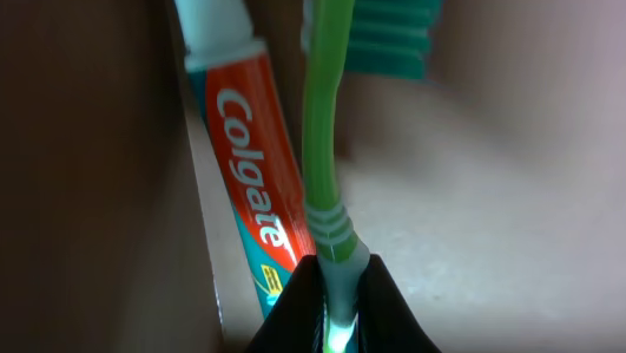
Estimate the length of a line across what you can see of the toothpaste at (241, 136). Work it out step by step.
Real span ≈ 2.1 cm
Endpoints: (212, 145), (284, 125)
Apparent span = √((284 - 212)² + (145 - 125)²) = 75 px
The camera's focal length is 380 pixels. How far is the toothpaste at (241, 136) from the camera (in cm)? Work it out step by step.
Depth = focal length · real span / apparent span = 380 · 2.1 / 75 = 10.6 cm
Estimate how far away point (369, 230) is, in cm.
13.0
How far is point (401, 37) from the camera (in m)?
0.10
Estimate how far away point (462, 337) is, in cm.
13.9
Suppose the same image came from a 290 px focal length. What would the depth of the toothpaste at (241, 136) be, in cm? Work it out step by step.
Depth = focal length · real span / apparent span = 290 · 2.1 / 75 = 8.1 cm
